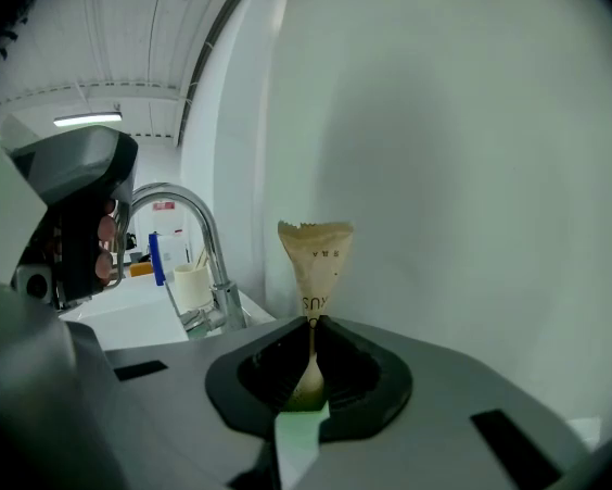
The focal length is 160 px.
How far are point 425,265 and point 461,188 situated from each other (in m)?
0.120

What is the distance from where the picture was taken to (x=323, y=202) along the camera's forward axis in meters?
0.332

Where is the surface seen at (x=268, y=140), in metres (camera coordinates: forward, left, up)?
(0.464, 0.123, 0.331)

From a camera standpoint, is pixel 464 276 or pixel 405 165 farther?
pixel 405 165

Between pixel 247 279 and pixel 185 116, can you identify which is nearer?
pixel 247 279

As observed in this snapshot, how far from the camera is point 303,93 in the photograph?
0.332 m

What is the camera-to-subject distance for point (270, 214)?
48.9 cm

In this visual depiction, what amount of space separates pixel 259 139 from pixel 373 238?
0.487 metres

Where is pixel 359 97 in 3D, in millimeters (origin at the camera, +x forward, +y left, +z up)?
(232, -98, 276)

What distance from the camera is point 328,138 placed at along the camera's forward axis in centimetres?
30.1

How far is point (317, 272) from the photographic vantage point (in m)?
0.106

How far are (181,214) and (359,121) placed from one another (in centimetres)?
137.1

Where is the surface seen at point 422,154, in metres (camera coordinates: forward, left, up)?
(0.186, -0.168, 0.129)

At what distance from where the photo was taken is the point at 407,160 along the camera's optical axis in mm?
203

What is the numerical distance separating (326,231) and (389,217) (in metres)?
0.182

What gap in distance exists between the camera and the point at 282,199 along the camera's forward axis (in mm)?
438

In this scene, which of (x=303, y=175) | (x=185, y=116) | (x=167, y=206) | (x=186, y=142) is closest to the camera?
(x=303, y=175)

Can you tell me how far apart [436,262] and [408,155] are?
0.163 m

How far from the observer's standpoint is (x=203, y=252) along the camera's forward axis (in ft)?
1.199

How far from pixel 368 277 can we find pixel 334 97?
0.375 m

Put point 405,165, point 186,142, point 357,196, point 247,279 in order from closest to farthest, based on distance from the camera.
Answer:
point 405,165 < point 357,196 < point 247,279 < point 186,142

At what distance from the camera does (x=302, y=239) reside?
108 mm

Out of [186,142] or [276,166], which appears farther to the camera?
[186,142]
